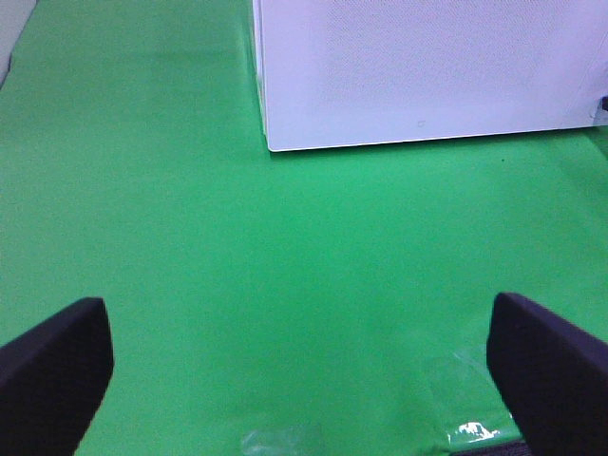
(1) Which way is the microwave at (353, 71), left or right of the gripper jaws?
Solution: Right for the microwave at (353, 71).
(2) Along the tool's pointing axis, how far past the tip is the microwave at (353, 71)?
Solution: The microwave at (353, 71) is 388 mm ahead.
